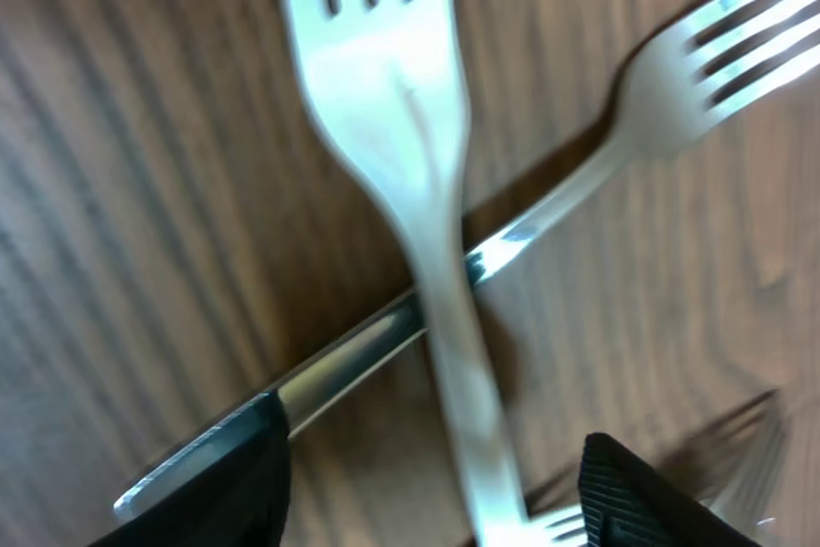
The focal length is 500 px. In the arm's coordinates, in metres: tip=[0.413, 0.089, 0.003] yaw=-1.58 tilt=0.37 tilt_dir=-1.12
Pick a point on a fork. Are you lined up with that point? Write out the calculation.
Fork: pixel (377, 50)
Going straight down, the gripper lands at: (414, 415)
Error right in the image ~ -0.007 m
Error up in the image ~ 0.072 m
Image right, in the arm's axes = (cos(yaw), sin(yaw)) = (cos(-1.58), sin(-1.58)) = (-0.009, -1.000)
Image up, in the arm's axes = (-sin(yaw), cos(yaw)) = (1.000, -0.009)
Move = error right * image right + error up * image up = -0.007 * (-0.009, -1.000) + 0.072 * (1.000, -0.009) = (0.072, 0.006) m
New position = tip + move = (0.413, 0.089) + (0.072, 0.006) = (0.485, 0.095) m
Distance to move = sqrt(0.072**2 + 0.006**2) = 0.072 m
Lined up (within 0.02 m)? 0.072 >= 0.02, so no
